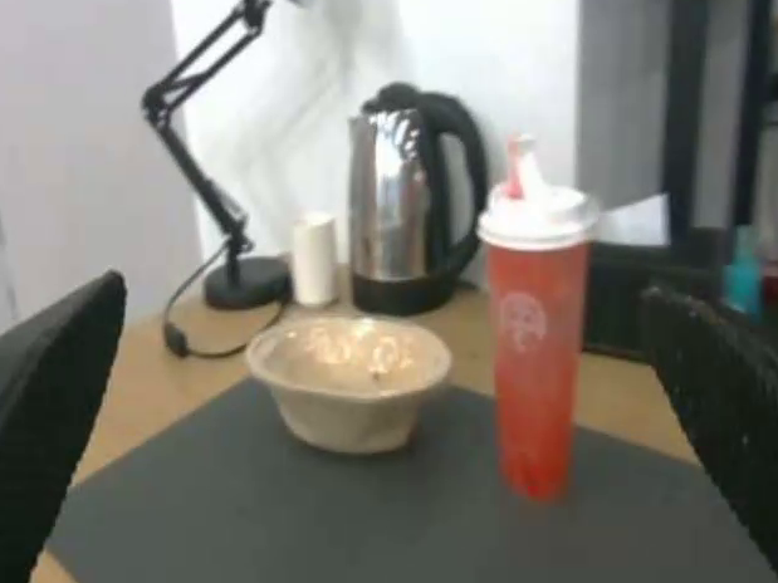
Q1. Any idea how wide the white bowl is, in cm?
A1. 16.1 cm.

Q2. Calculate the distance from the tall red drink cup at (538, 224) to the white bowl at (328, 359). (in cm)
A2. 28.5 cm.

